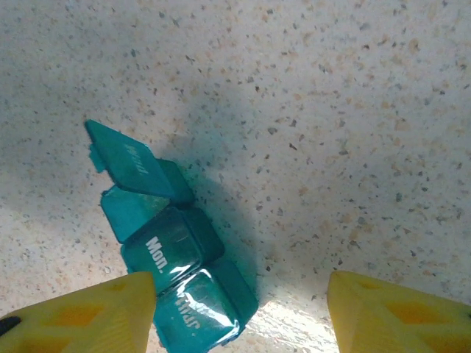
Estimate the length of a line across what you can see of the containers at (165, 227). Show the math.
Real span ≈ 4.1 cm
Opposite edges: (120, 248), (203, 210)
Span in the image = √((203 - 120)² + (248 - 210)²) = 91 px
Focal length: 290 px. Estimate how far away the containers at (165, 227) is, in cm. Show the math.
Depth = focal length · real span / span in the image = 290 · 4.1 / 91 = 13.1 cm
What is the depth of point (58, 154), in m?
0.190
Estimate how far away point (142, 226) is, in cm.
12.9
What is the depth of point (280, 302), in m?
0.125
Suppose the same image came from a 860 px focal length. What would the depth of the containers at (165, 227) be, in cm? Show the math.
Depth = focal length · real span / span in the image = 860 · 4.1 / 91 = 38.7 cm
